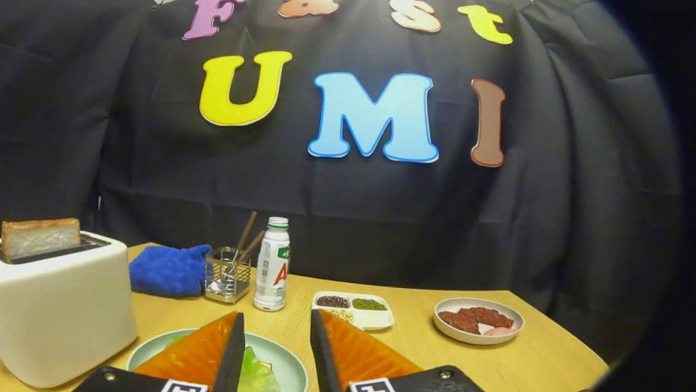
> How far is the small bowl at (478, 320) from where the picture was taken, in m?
0.481 meters
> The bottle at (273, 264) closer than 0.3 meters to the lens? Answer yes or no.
no
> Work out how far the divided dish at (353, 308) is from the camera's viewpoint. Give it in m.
0.519 meters
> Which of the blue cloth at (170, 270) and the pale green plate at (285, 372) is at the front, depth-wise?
the pale green plate
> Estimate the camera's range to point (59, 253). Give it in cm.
16.1 centimeters
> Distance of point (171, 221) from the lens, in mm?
754 millimeters
